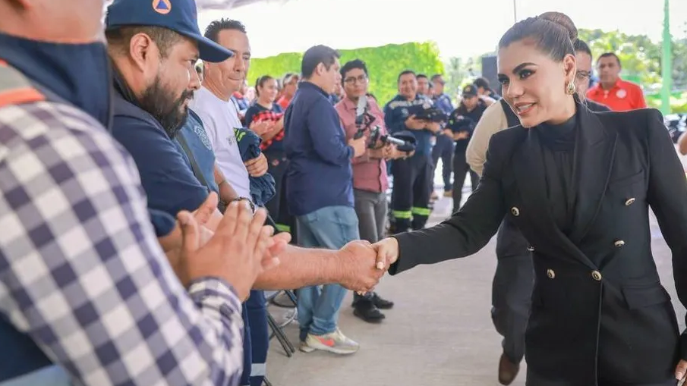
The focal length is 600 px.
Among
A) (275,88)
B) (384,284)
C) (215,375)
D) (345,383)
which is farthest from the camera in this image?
(275,88)

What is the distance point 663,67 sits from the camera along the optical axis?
8.10m

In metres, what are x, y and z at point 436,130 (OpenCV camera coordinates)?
(1.11, -0.75, 7.06)

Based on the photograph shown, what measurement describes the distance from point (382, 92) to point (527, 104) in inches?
504

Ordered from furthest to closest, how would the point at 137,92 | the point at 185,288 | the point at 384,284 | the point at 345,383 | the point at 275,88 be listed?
1. the point at 275,88
2. the point at 384,284
3. the point at 345,383
4. the point at 137,92
5. the point at 185,288

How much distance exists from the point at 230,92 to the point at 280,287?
188cm

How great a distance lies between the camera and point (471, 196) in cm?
219

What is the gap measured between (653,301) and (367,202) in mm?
3504

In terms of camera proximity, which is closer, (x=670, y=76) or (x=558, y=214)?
(x=558, y=214)

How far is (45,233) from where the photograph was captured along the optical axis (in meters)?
0.70

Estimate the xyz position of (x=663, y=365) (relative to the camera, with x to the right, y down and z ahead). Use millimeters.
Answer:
(965, 521, 1780)

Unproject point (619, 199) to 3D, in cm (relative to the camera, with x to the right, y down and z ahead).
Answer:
(85, 2, 181)

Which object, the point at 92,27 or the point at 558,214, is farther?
the point at 558,214

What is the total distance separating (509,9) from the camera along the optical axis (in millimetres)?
5961

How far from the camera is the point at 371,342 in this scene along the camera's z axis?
14.1ft

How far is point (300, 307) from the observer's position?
423 cm

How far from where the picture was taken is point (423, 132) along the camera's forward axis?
7.14 m

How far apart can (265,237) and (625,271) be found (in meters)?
1.26

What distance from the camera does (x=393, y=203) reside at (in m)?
6.88

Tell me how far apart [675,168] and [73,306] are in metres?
1.76

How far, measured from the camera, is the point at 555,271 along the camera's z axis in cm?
190

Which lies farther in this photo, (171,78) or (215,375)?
(171,78)

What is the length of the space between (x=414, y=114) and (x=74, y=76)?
6.56 m
